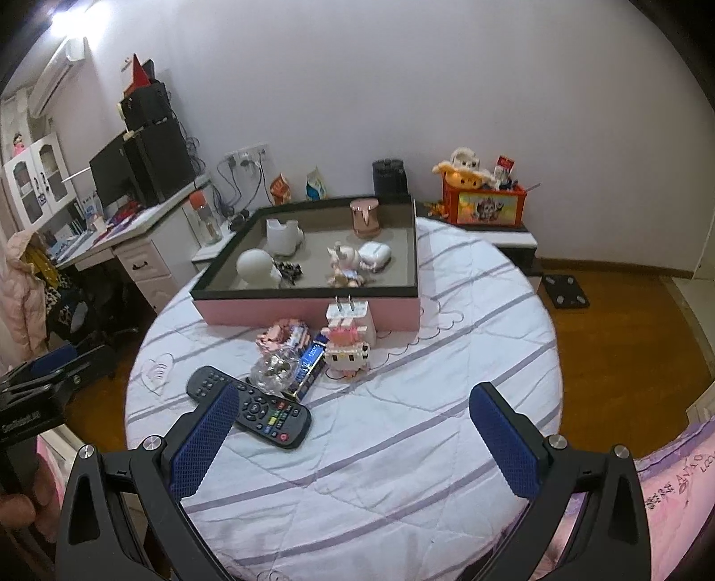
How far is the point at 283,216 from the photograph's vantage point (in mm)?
466

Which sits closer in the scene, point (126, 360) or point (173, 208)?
point (173, 208)

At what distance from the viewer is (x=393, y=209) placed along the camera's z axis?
42.7 centimetres

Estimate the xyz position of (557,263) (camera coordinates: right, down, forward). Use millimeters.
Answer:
(1192, -246, 1272)

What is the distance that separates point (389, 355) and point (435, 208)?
1.022 m

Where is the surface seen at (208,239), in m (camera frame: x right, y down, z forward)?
(-0.672, -0.311, 1.133)

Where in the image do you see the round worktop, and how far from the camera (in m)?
(402,447), 0.199 m

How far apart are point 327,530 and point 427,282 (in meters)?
0.289

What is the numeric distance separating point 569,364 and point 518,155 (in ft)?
3.110

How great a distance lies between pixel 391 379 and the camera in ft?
0.814

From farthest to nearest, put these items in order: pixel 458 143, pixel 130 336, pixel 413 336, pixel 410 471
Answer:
pixel 130 336, pixel 458 143, pixel 413 336, pixel 410 471

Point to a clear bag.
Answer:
[275, 371]

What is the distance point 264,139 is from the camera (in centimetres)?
105.2

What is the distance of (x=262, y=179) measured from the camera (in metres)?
1.188

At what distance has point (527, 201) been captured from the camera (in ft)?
3.550

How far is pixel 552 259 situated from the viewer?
126.3 centimetres

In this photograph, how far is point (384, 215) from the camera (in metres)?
0.435

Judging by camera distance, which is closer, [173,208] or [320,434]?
[320,434]

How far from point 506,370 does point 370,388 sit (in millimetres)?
132
